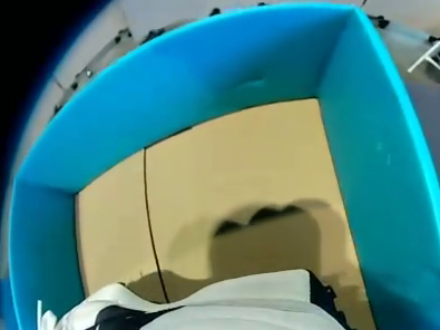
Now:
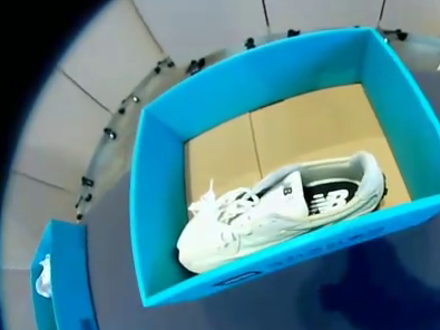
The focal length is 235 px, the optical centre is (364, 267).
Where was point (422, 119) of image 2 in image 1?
[427, 249]
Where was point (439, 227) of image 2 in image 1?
out of view
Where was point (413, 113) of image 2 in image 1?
[410, 218]
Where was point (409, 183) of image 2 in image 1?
[373, 292]
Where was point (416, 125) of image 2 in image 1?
[408, 241]
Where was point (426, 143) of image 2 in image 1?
[419, 285]
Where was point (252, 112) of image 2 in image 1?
[150, 144]
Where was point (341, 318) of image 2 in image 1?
out of view
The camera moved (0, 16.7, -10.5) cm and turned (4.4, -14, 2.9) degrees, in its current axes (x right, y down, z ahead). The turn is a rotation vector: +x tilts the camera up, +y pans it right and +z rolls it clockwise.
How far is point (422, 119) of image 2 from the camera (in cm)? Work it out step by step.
Same point in image 1: (427, 249)
Lens distortion: too large to triangulate
Estimated depth ~ 22.6 cm
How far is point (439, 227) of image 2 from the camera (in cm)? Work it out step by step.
Same point in image 1: out of view, so can't triangulate
Estimated depth ~ 35.5 cm
